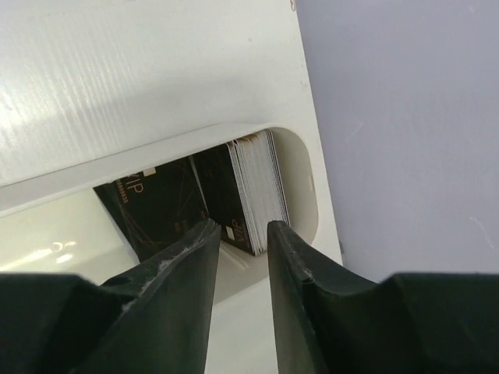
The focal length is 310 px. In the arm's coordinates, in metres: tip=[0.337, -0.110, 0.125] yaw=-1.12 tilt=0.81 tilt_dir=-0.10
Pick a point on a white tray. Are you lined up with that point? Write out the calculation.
White tray: at (304, 183)
Where the gripper would land if lowered straight down: (180, 184)
Error right in the image ≈ 0.075 m
Error up in the image ≈ 0.004 m
Image right, in the arm's axes = (cos(yaw), sin(yaw)) = (cos(-1.12), sin(-1.12)) = (0.436, -0.900)
Image up, in the arm's axes = (-sin(yaw), cos(yaw)) = (0.900, 0.436)
Move = error right · image right + error up · image up = 0.075 · (0.436, -0.900) + 0.004 · (0.900, 0.436) = (0.036, -0.066) m
New position = tip + move = (0.337, -0.110) + (0.036, -0.066) = (0.373, -0.176) m
Length of the move = √(0.036² + (-0.066)²) = 0.075 m
Lined up (within 0.02 m)? 0.075 ≥ 0.02, so no
